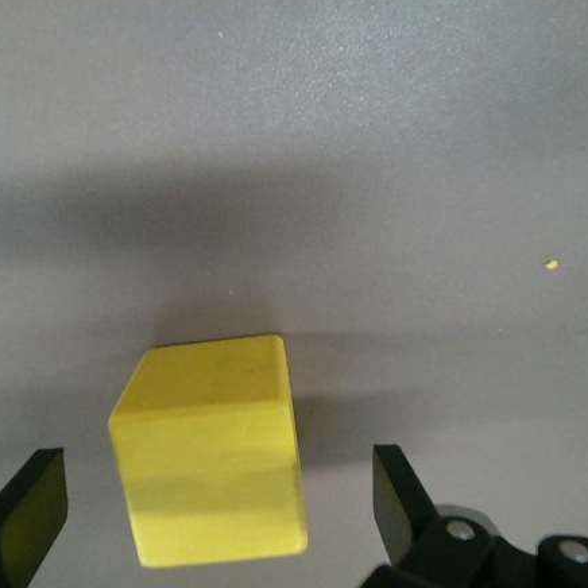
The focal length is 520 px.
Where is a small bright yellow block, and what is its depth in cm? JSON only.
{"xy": [201, 420], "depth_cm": 14.1}
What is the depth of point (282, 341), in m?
0.182
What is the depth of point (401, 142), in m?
0.165
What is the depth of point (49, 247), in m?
0.177
